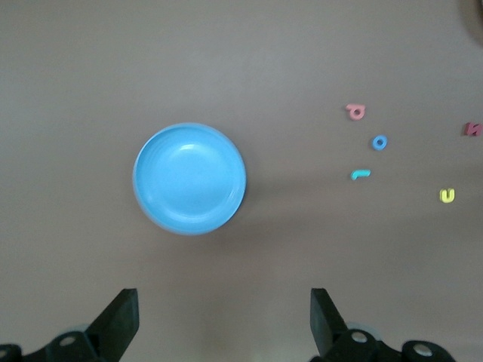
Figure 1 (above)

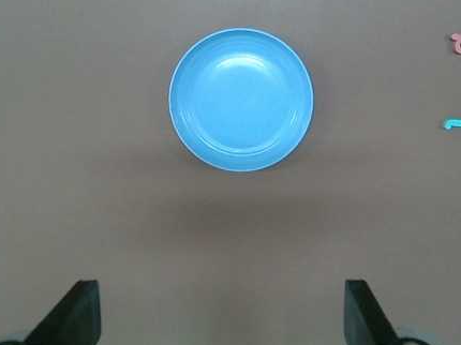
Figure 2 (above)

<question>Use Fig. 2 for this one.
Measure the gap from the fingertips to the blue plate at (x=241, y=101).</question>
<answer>437 millimeters</answer>
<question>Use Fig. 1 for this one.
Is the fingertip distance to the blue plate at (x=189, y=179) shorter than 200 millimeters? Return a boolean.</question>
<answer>false</answer>
